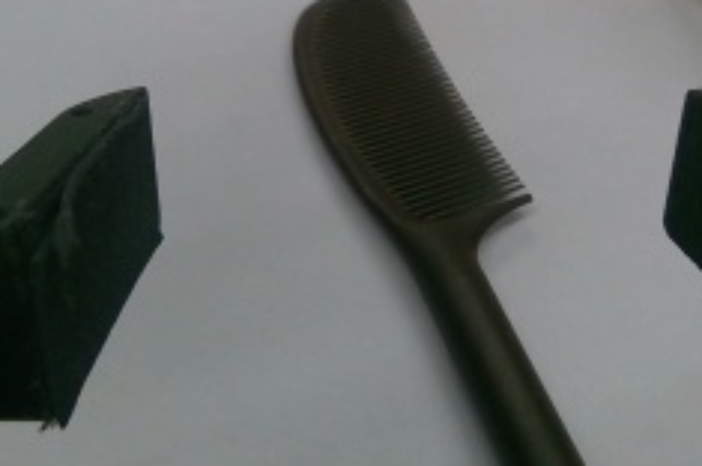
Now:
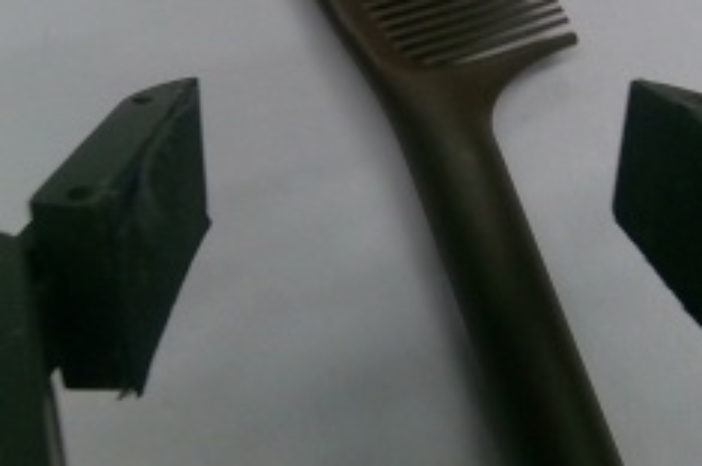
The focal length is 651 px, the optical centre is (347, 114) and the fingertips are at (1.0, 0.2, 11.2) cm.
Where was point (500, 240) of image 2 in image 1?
[494, 338]
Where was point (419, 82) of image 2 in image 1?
[423, 230]
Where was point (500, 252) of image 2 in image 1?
[494, 349]
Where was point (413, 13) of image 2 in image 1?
[417, 186]
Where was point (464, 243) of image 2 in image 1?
[466, 339]
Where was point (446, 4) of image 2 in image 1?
[439, 179]
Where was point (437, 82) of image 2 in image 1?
[435, 229]
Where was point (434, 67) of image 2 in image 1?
[433, 221]
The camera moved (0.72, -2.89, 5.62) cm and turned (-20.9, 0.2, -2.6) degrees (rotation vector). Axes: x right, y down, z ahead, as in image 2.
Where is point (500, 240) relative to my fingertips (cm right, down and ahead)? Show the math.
Match in image 1: (494, 338)
Lens distortion: small
Corrected for the turn = (494, 338) rotated by (20.9, -0.2, 2.6) degrees = (479, 98)
Disparity in y = 98 - 240 = -142 px
Pixels from centre = 98 - 114 = -16 px
Depth = (focal length * move down - pixels from centre * move ahead) / disparity = (651 * (-2.89) - (-16) * 5.62) / (-142) = (-1881.39 - (-89.92)) / (-142) = -1791.47 / (-142) = 12.6 cm
Right of the camera = (x - centre x) * depth / focal length = (500 - 347) * 12.6 / 651 = 3.0 cm
Down from the camera = (y - centre y) * depth / focal length = (240 - 114) * 12.6 / 651 = 2.4 cm
Offset = (right, down, depth) - fingertips = (3.0, 2.4, 12.6) - (1.0, 0.2, 11.2) = (2.0, 2.2, 1.4) cm
Between the fingers? no
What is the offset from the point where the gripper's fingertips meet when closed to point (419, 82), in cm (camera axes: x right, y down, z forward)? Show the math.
Match in image 1: (423, 230)
Lens distortion: small
Corrected for the turn = (423, 230) rotated by (20.9, -0.2, 2.6) degrees = (421, -7)
Disparity in y = -7 - 82 = -89 px
Pixels from centre = -7 - 114 = -121 px
Depth = (focal length * move down - pixels from centre * move ahead) / disparity = (651 * (-2.89) - (-121) * 5.62) / (-89) = (-1881.39 - (-680.02)) / (-89) = -1201.37 / (-89) = 13.5 cm
Right of the camera = (x - centre x) * depth / focal length = (419 - 347) * 13.5 / 651 = 1.5 cm
Down from the camera = (y - centre y) * depth / focal length = (82 - 114) * 13.5 / 651 = -0.7 cm
Offset = (right, down, depth) - fingertips = (1.5, -0.7, 13.5) - (1.0, 0.2, 11.2) = (0.5, -0.9, 2.3) cm
Between the fingers? no
